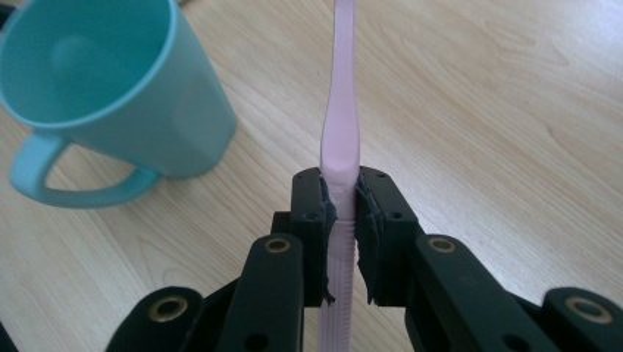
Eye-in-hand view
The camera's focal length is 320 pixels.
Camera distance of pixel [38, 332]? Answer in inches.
8.1 inches
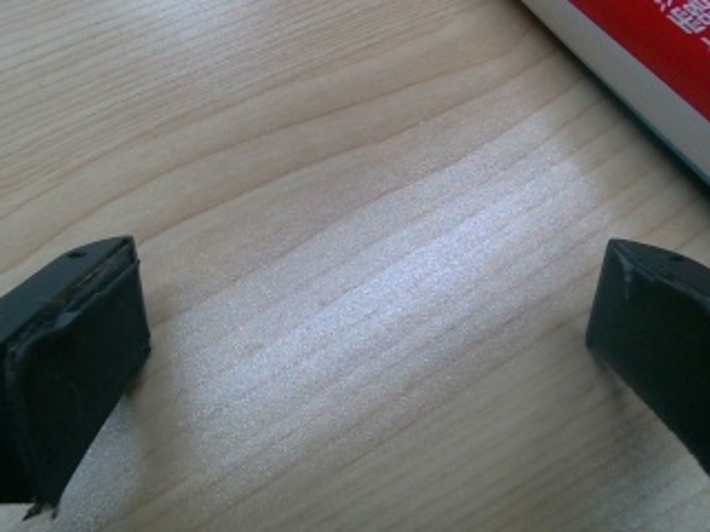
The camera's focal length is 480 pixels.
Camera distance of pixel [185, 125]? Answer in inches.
4.7 inches
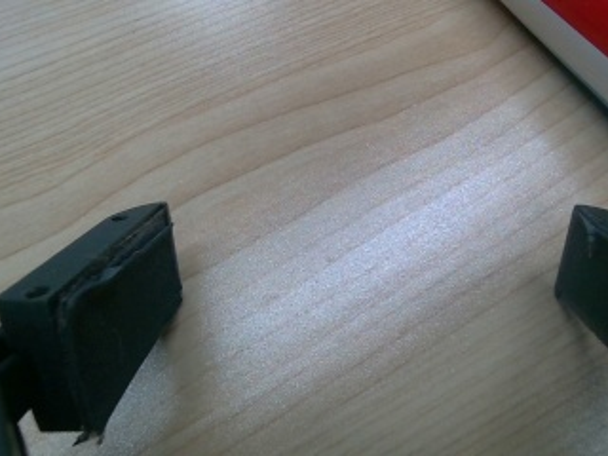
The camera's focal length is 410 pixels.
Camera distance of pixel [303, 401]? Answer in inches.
3.6 inches
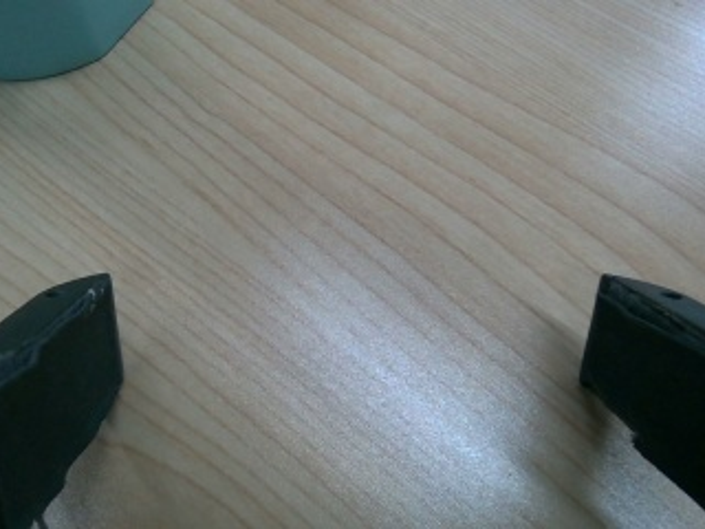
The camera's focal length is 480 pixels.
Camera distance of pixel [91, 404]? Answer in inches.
2.8 inches
